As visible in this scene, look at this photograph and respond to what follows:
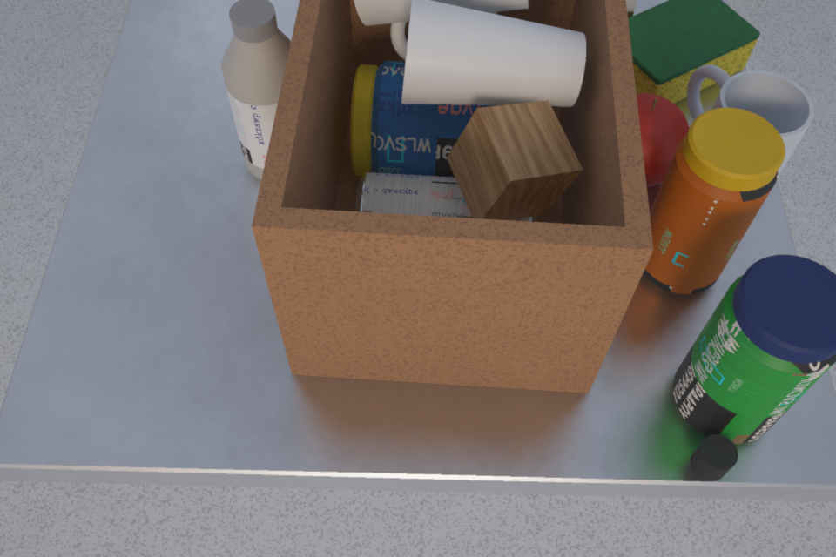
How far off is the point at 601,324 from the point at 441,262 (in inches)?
4.27

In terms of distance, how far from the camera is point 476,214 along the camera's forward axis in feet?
1.701

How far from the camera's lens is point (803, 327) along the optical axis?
428 millimetres

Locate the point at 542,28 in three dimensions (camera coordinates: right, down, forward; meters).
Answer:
(0.078, -0.156, 0.508)

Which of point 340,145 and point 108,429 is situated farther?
point 340,145

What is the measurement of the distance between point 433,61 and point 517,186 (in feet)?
0.301

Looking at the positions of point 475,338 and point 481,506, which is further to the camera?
point 481,506

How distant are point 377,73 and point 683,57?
258 mm

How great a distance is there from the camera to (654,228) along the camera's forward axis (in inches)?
21.92

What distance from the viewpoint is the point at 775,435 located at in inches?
20.96

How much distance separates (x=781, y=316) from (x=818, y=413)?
149 mm

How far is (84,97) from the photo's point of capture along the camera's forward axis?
1.660 m

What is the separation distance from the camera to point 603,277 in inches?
16.82

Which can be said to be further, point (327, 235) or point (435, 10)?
point (435, 10)

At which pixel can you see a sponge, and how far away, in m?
(687, 44), 0.671 m

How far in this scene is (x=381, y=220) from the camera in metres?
0.411

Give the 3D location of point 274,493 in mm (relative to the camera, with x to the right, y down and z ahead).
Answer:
(-215, 324, 1228)

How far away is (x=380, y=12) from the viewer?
21.26 inches
